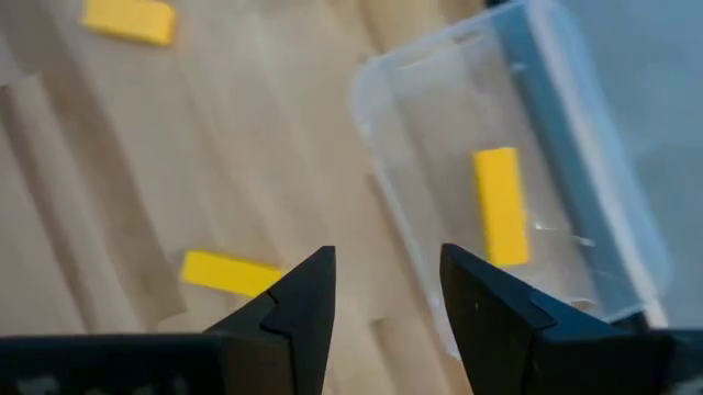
Input: Does the yellow bar seen at (500, 205) measure less than 2 centimetres from side to side?
Output: No
Input: Can you estimate how long the yellow bar seen at (500, 205) is (cm)? Digits only.
Output: 9.0
